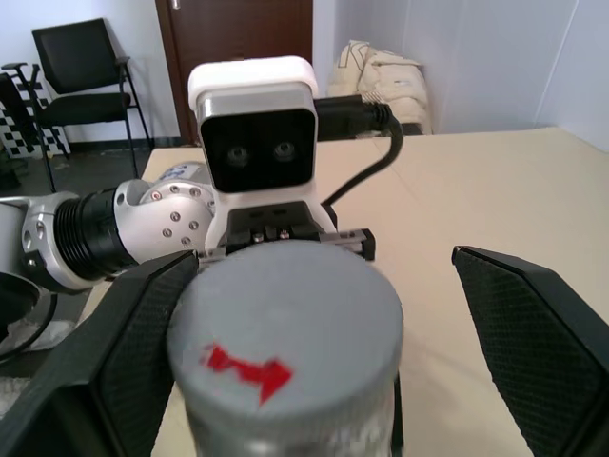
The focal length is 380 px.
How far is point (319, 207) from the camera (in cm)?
16.2
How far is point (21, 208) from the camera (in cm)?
23.8
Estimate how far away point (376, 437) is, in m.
0.07
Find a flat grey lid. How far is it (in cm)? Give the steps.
Location: (286, 333)
Endpoints: (170, 360), (401, 310)
Apparent span = √((401 - 170)² + (360 - 310)²) = 236 px
Real span ≈ 4.6 cm
Distance from the camera = focal length × real span / apparent span = 380 × 4.6 / 236 = 7.4 cm
